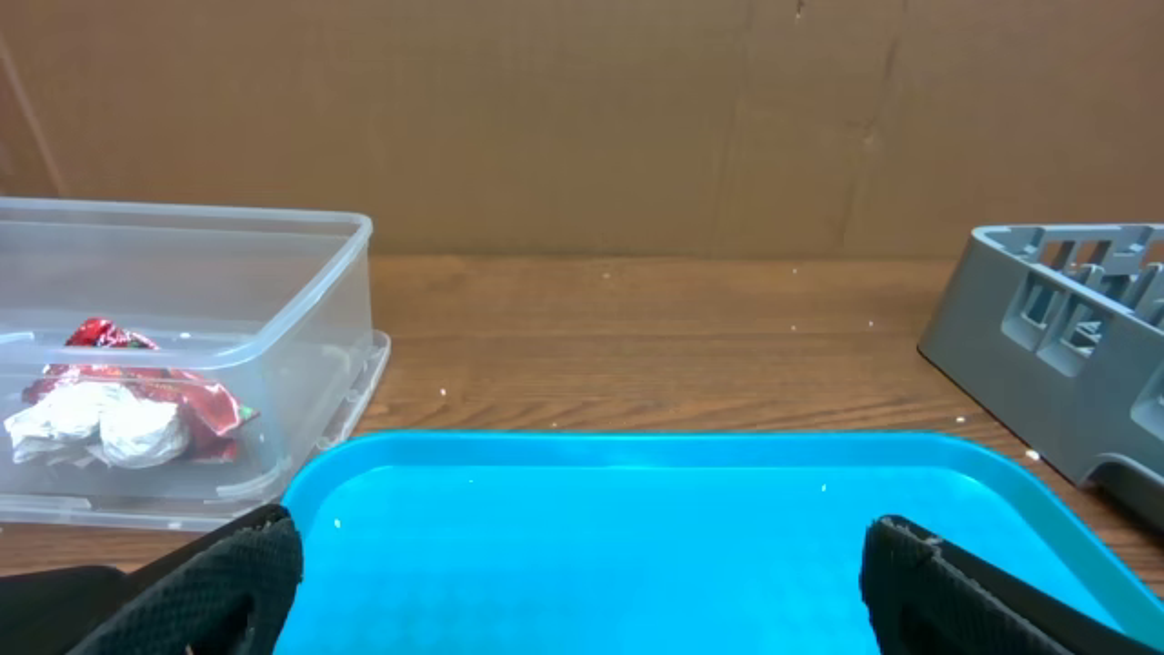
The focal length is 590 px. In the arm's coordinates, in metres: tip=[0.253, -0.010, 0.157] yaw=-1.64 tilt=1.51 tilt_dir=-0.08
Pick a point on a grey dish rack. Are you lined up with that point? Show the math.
Grey dish rack: at (1044, 337)
Going straight down, the gripper lands: below the picture
Offset right in the picture ≈ 0.302 m
Offset up in the picture ≈ 0.257 m
Picture right, in the arm's axes = (cos(yaw), sin(yaw)) = (cos(-1.64), sin(-1.64)) = (-0.069, -0.998)
Picture up, in the arm's axes = (-sin(yaw), cos(yaw)) = (0.998, -0.069)
Move = offset right × picture right + offset up × picture up = 0.302 × (-0.069, -0.998) + 0.257 × (0.998, -0.069) = (0.236, -0.319) m
Goal = tip + move = (0.253, -0.010) + (0.236, -0.319) = (0.489, -0.329) m
Distance to move = √(0.236² + (-0.319)²) = 0.397 m
Lined up (within 0.02 m)? 0.397 ≥ 0.02, so no
